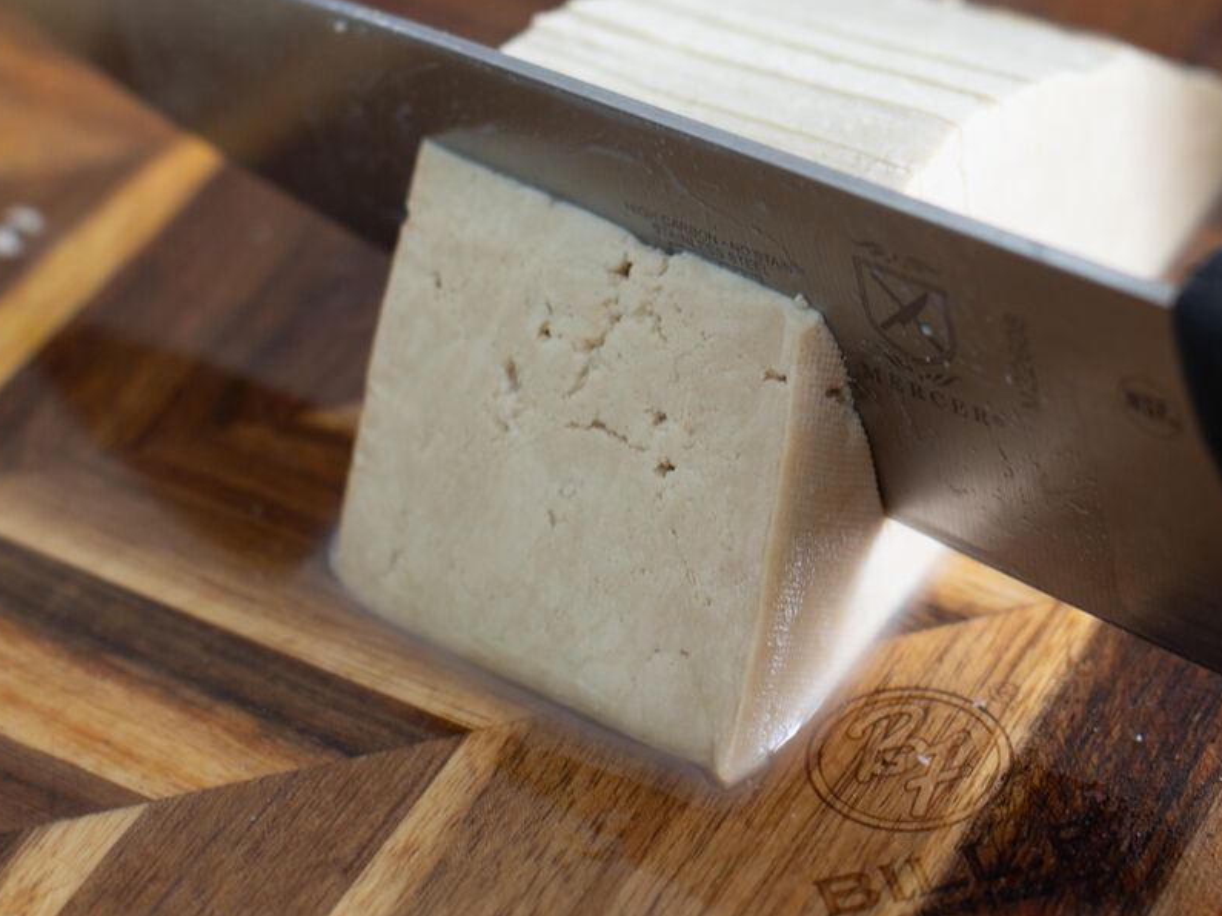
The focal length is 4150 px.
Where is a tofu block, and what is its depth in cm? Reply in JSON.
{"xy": [701, 386], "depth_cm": 56.0}
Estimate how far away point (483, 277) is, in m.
0.579
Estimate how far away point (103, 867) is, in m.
0.548
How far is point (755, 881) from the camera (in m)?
0.543
